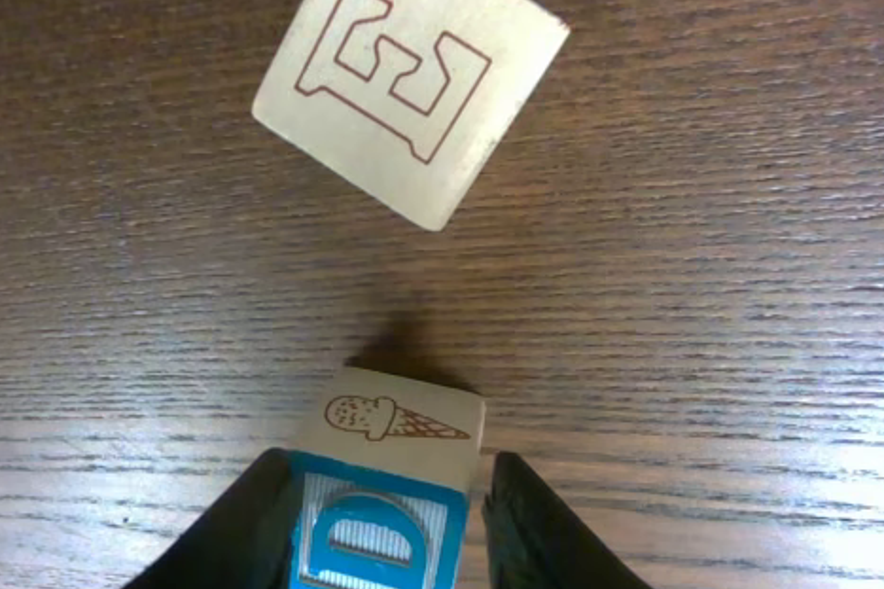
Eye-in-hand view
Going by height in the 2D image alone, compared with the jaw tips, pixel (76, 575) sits lower.
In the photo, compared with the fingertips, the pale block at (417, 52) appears higher.
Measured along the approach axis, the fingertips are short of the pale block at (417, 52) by 0.8 cm.
